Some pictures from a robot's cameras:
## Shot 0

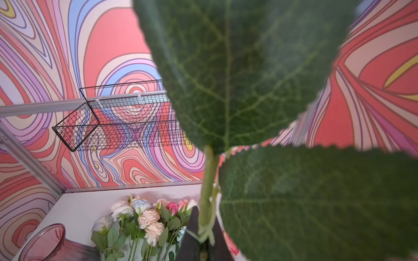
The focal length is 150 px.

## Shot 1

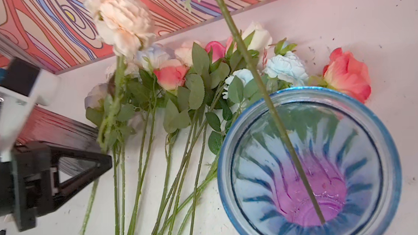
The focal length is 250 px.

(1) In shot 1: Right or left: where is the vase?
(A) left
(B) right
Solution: B
